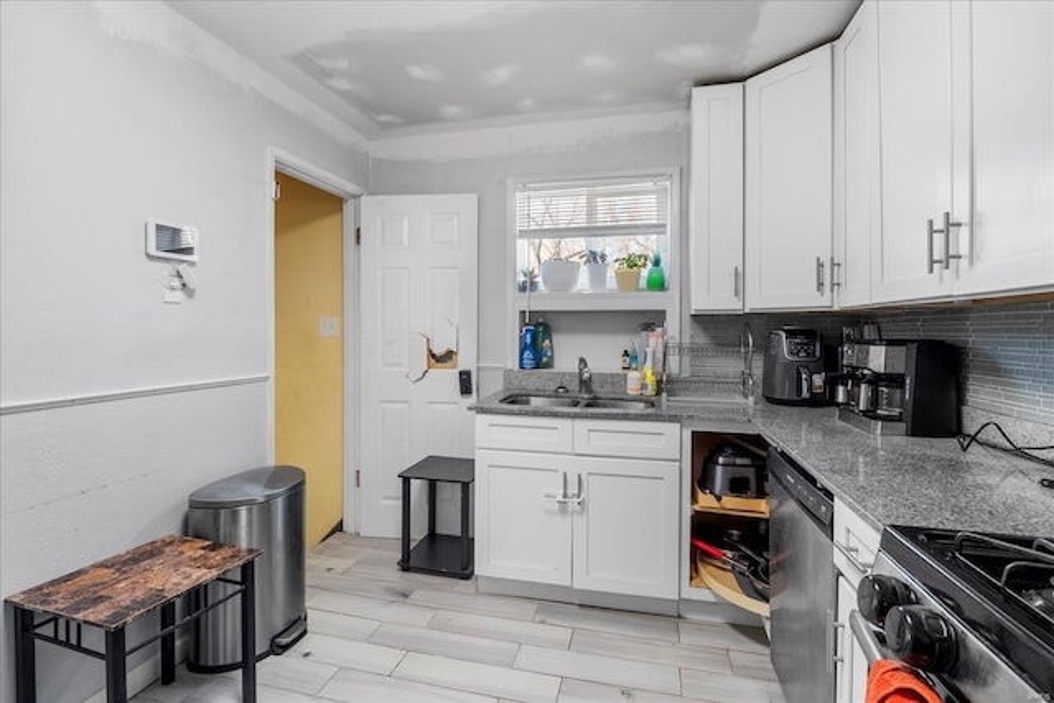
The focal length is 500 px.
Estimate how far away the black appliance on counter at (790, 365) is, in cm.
224.0
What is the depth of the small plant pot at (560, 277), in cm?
278.6
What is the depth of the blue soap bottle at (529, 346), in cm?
286.9
